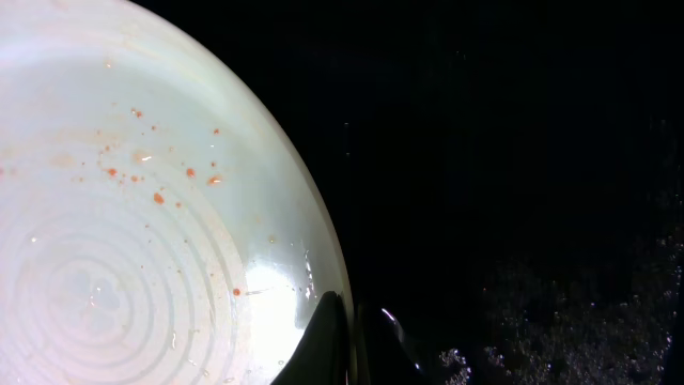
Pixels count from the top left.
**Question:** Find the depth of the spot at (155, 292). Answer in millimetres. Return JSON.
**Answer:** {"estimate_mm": 112}

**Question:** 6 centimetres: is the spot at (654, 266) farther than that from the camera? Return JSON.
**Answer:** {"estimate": true}

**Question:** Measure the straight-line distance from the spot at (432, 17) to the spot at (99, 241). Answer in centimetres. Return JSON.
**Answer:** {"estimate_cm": 12.2}

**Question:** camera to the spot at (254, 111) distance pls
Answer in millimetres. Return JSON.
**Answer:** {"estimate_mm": 99}

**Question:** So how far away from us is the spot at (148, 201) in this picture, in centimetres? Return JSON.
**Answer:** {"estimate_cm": 10.7}

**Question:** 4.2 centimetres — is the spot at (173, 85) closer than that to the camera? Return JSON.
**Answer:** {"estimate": false}

